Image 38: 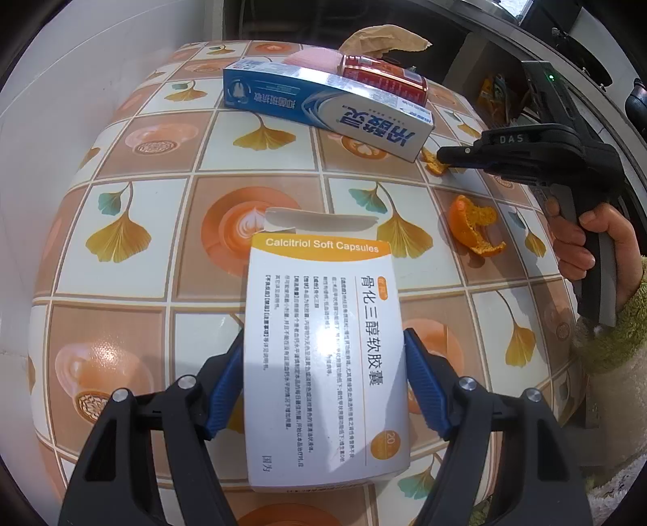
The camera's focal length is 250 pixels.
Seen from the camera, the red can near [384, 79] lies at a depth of 17.4 centimetres.
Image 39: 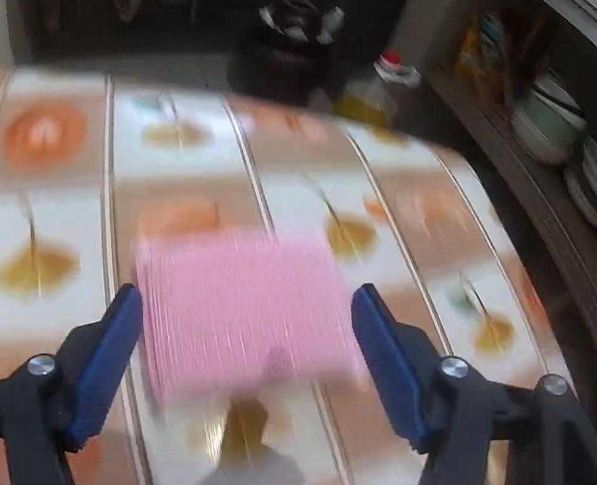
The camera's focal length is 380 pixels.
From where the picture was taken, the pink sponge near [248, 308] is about 20.1 centimetres away.
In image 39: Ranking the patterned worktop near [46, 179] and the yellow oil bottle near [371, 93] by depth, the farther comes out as the yellow oil bottle.
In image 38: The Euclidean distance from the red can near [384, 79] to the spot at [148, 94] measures 27.1 centimetres.
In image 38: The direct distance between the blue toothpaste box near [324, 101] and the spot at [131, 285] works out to 19.6 centimetres.
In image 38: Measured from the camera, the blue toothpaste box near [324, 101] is 17.4 centimetres away.
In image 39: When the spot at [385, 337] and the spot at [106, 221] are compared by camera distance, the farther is the spot at [106, 221].
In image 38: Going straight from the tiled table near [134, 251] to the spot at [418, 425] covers 19.4 centimetres.
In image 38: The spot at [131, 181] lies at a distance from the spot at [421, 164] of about 24.8 centimetres.
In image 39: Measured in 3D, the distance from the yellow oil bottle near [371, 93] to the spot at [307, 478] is 82.9 centimetres.
